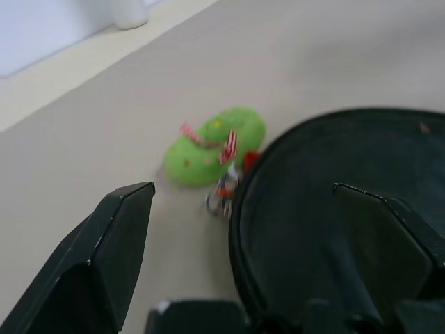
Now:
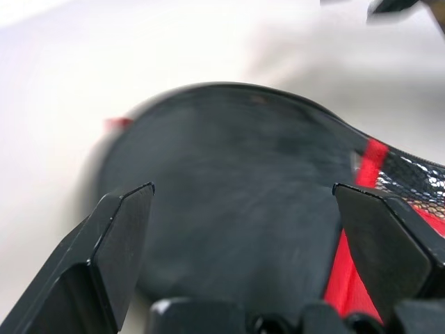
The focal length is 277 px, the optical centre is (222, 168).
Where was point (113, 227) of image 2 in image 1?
on the gripper
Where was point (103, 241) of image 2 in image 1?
on the gripper
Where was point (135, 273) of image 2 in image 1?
on the gripper
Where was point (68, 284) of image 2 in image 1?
on the gripper
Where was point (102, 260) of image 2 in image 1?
on the gripper
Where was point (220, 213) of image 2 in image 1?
hidden
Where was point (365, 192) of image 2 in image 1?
on the gripper
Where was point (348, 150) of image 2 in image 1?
out of view
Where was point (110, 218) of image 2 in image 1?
on the gripper
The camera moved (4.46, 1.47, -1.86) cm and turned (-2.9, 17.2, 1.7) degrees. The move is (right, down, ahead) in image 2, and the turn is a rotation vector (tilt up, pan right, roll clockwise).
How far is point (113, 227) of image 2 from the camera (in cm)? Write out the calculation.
Match in image 1: it moves with the camera, so can't triangulate
Depth by eye: about 6.7 cm
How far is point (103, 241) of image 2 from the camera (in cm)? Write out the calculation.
Match in image 1: it moves with the camera, so can't triangulate
Depth by eye: about 6.3 cm
